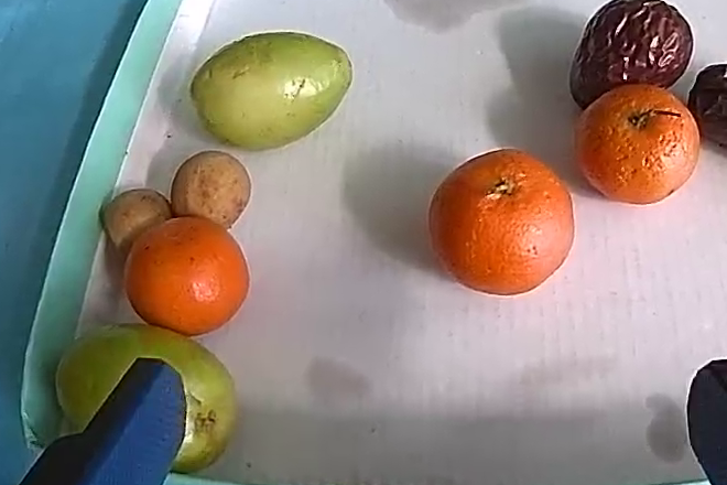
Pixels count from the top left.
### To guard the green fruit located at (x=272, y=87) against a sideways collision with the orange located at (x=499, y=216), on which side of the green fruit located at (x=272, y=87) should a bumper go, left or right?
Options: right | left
right

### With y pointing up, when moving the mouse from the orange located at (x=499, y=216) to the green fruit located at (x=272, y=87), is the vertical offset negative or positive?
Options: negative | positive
positive

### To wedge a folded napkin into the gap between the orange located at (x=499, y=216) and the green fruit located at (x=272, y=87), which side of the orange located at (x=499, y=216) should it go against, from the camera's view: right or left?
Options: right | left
left

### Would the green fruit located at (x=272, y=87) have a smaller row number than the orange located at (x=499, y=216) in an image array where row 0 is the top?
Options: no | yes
yes

